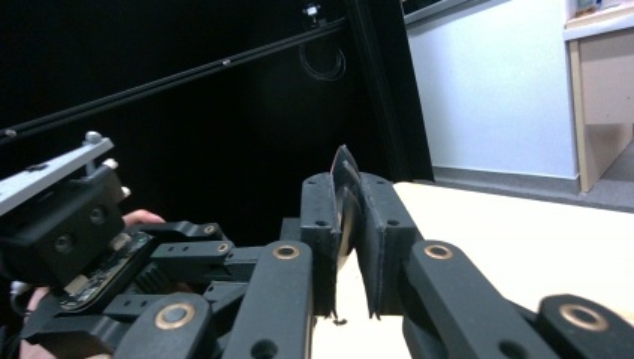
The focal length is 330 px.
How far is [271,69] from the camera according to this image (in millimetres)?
1540

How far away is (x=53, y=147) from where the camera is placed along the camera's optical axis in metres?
1.168

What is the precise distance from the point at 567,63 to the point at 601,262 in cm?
119.9

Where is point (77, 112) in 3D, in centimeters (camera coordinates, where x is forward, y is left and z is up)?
(118.1, 87.7, 24.2)

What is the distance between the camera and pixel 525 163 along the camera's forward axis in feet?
5.129

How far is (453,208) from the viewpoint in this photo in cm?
60.1

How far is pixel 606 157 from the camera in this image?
148.4cm

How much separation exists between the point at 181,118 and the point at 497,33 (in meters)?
1.405

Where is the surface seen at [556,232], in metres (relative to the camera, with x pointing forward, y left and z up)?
(0.459, -0.343, -0.076)

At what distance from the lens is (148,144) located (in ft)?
4.346

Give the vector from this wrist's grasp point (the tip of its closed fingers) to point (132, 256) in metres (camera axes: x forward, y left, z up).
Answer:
(0.054, 0.104, -0.033)

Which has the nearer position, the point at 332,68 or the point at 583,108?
the point at 583,108

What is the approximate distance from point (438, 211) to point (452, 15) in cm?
129.2

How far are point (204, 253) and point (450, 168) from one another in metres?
1.951

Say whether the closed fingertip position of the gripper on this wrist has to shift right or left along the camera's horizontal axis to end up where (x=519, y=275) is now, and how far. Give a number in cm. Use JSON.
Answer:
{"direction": "right", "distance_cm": 25.2}

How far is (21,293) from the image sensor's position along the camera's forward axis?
145mm

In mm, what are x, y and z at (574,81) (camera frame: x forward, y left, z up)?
(1258, -1009, 381)

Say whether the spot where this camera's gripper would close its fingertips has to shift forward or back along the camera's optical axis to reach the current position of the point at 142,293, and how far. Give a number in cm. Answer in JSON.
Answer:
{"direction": "forward", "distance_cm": 5.0}

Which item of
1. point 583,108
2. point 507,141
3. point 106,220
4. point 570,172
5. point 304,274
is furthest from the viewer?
point 507,141

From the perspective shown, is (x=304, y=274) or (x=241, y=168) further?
(x=241, y=168)

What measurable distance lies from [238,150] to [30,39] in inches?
31.90

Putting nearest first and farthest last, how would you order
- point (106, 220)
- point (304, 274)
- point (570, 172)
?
1. point (304, 274)
2. point (106, 220)
3. point (570, 172)

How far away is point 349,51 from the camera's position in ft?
5.667

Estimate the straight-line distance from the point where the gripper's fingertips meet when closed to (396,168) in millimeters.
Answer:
1751

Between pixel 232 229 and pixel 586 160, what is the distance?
1.597 meters

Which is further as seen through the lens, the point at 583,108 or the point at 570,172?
the point at 570,172

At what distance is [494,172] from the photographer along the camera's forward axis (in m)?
1.705
